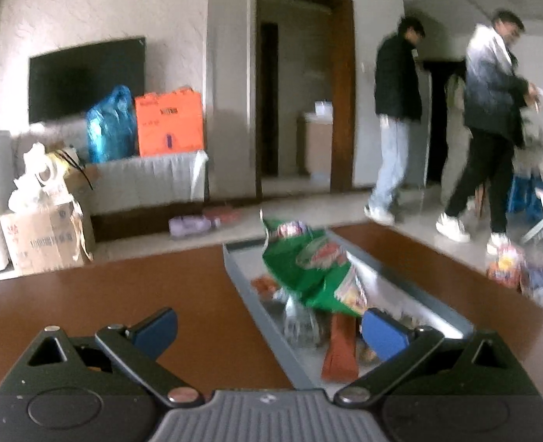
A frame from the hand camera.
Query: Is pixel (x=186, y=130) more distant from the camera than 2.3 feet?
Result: Yes.
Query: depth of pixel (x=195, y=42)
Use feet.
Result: The camera depth at pixel (x=195, y=42) is 6.1 feet.
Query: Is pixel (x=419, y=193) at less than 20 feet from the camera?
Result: Yes.
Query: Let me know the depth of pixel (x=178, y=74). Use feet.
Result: Pixel (x=178, y=74) is at a depth of 6.3 feet.
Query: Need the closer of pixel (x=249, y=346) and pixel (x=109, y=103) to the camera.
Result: Out of pixel (x=249, y=346) and pixel (x=109, y=103), closest to the camera is pixel (x=249, y=346).
